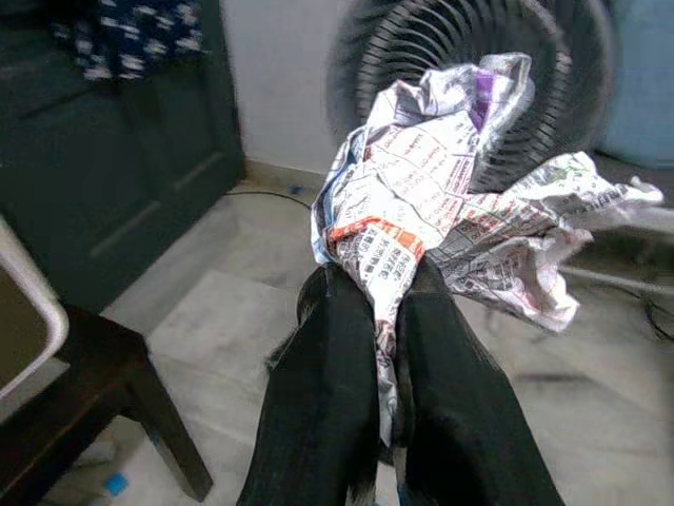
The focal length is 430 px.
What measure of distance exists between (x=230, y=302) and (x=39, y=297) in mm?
723

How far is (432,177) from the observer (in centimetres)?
9.7

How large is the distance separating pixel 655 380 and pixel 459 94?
42.13 inches

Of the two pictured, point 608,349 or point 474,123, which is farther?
point 608,349

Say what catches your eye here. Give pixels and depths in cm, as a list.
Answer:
- crumpled newspaper [464, 190]: 9.8 cm

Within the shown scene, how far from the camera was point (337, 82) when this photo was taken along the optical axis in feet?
1.42

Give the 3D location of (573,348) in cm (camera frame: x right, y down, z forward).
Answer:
(53.5, 21.7, 96.3)

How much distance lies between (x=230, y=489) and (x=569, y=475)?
0.62m

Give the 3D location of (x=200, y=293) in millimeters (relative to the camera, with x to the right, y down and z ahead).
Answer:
(-351, 108, 1110)

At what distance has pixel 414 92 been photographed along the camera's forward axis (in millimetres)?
117

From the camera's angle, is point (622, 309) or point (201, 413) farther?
point (622, 309)

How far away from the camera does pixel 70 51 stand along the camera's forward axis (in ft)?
2.78

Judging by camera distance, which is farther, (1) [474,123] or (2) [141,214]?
(2) [141,214]

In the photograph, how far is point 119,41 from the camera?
0.82 metres

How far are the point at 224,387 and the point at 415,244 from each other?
91.8 centimetres

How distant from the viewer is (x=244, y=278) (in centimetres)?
114.7

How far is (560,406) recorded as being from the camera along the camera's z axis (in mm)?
870

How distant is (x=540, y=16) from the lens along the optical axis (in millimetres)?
364
